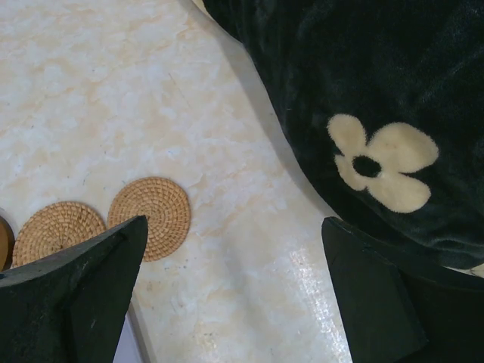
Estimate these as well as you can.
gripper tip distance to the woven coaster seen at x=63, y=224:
28.3 cm
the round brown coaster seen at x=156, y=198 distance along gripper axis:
13.2 cm
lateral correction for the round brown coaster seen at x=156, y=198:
left
